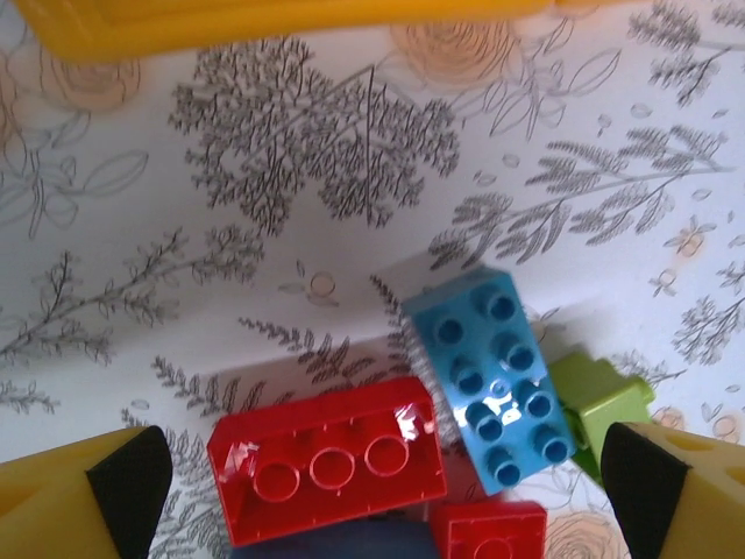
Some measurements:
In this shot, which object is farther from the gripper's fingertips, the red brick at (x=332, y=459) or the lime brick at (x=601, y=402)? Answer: lime brick
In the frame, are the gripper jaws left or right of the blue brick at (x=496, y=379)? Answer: left
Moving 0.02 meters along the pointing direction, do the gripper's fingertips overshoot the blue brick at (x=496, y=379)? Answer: no
